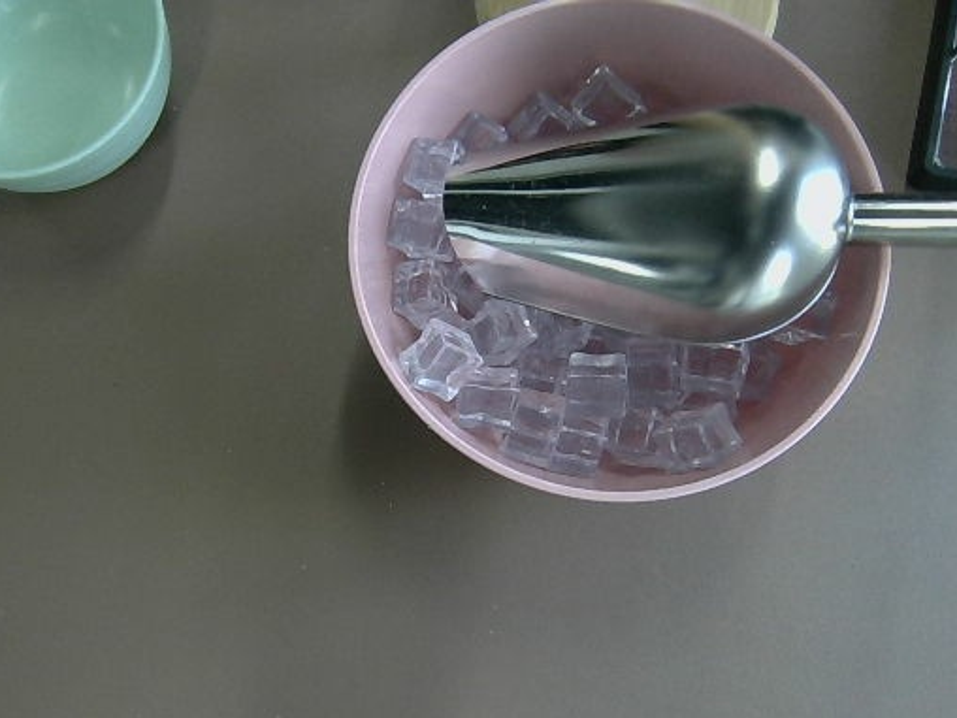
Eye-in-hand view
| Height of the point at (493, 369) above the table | 0.053 m |
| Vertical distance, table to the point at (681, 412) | 0.052 m |
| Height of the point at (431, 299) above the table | 0.057 m |
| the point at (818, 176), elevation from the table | 0.112 m |
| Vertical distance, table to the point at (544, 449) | 0.050 m |
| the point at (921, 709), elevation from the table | 0.000 m |
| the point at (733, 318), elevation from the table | 0.089 m |
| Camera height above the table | 0.406 m |
